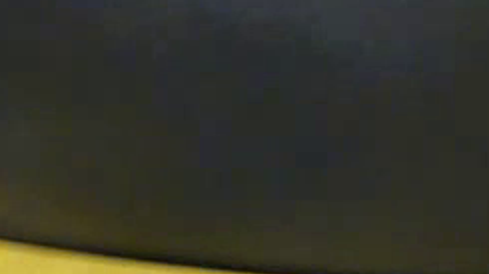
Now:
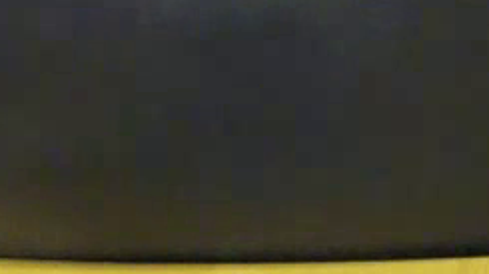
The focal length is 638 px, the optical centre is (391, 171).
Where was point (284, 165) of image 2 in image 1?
[325, 187]
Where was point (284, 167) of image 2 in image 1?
[325, 189]
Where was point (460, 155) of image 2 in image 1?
out of view
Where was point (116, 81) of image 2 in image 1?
[172, 87]
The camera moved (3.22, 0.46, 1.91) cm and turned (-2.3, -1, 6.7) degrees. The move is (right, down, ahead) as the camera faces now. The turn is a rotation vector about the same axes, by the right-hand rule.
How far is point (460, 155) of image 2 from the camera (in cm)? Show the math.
Match in image 1: out of view, so can't triangulate
Depth ≈ 37.6 cm
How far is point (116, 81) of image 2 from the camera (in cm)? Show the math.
Match in image 1: (172, 87)
Lens distortion: too large to triangulate
Depth ≈ 38.0 cm
